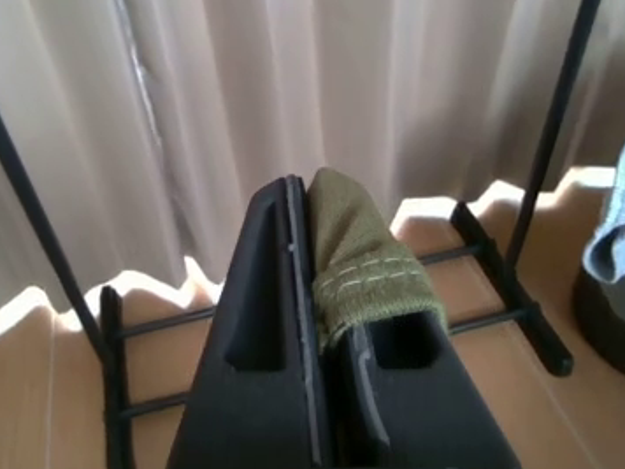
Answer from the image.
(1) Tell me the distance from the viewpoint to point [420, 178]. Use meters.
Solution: 1.218 meters.
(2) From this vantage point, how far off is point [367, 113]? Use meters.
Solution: 0.987 meters.
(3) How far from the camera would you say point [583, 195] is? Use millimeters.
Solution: 1285 millimeters.
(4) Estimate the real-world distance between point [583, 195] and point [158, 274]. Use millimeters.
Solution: 916 millimeters.
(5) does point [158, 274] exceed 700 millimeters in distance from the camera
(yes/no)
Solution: Yes.
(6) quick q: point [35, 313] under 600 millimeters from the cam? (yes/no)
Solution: No.
